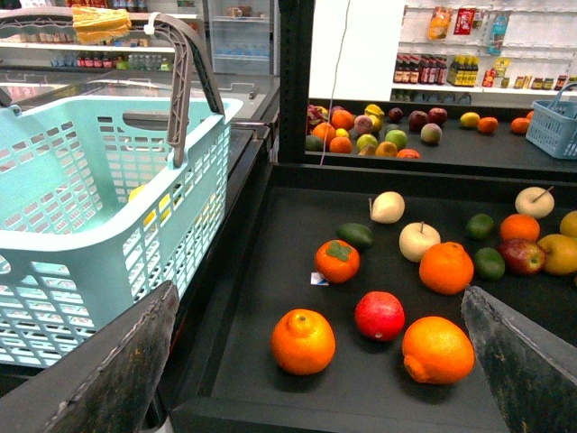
Q: Reading the photo as a north-up map, which of the red apple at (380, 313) or the lemon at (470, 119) would you reach first when walking in from its southern edge? Format: JSON
A: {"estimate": "the red apple"}
Q: Hauling the lemon over to the red apple, which side of the lemon is the trailing side, left or right? Format: JSON
A: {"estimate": "right"}
Q: Which side of centre, left or right, is the only one the part of the blue basket at (552, 133) is present in? Format: JSON
A: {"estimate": "right"}
Q: Of left or right, which half of the picture contains the part of the blue basket at (552, 133)? Format: JSON
A: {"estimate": "right"}
Q: If the photo is trimmed a little at a time from the top, which of the red apple or the lemon gets cut off first? Format: JSON
A: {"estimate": "the lemon"}
Q: Would cropping away the left half of this picture keep the red apple in view? Format: JSON
A: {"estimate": "yes"}
